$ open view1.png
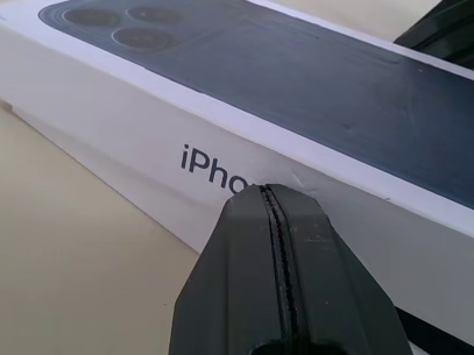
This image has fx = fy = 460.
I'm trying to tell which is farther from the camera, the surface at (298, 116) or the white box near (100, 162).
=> white box near (100, 162)
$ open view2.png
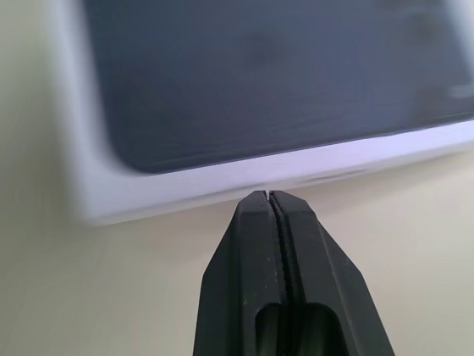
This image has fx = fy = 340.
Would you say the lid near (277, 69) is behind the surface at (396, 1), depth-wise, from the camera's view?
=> No.
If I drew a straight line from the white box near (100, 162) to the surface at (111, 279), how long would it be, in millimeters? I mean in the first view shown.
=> 34
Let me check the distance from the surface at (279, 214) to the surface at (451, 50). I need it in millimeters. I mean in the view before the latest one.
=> 120
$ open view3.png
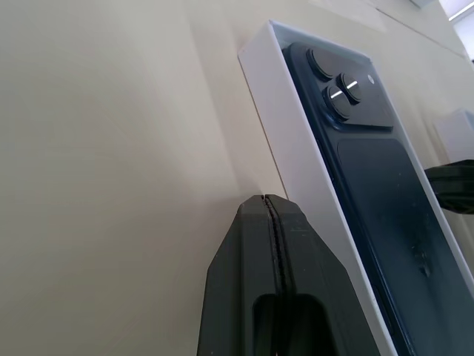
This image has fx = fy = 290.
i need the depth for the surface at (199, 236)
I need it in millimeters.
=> 95
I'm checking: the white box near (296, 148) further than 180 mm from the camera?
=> No.
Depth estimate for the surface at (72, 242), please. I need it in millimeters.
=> 75
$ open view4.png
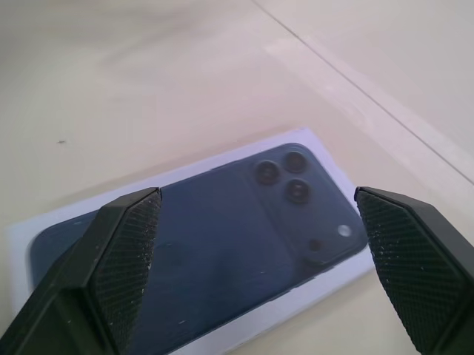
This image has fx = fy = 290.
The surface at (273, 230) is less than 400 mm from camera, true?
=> Yes.
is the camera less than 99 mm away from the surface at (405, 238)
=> Yes.
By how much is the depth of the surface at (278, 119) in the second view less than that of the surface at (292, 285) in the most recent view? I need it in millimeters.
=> 33
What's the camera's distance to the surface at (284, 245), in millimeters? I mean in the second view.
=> 70
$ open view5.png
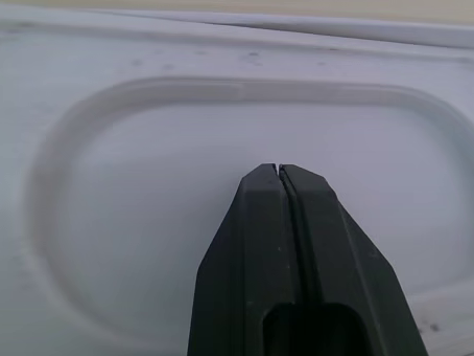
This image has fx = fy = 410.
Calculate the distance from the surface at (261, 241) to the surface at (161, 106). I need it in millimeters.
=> 53
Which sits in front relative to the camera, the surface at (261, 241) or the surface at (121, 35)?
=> surface at (261, 241)
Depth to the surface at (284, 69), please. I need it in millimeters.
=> 115
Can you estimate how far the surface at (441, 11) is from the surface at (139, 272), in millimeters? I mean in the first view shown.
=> 138
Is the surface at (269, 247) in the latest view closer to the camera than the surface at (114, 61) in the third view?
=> Yes.
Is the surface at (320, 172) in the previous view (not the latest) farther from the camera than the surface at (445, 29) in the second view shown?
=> Yes.
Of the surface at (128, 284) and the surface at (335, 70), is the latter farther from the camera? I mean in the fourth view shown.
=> Yes.
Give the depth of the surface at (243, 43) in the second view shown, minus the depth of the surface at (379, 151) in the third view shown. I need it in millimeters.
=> -20
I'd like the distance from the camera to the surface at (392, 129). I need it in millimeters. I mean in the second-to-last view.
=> 253
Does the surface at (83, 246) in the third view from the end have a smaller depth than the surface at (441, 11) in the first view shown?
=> Yes.
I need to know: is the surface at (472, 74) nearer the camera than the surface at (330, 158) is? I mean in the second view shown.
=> No.
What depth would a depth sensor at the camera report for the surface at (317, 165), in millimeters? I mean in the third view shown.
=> 107
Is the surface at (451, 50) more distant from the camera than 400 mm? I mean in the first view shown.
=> No.
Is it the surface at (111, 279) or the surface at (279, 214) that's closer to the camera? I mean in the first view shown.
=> surface at (279, 214)
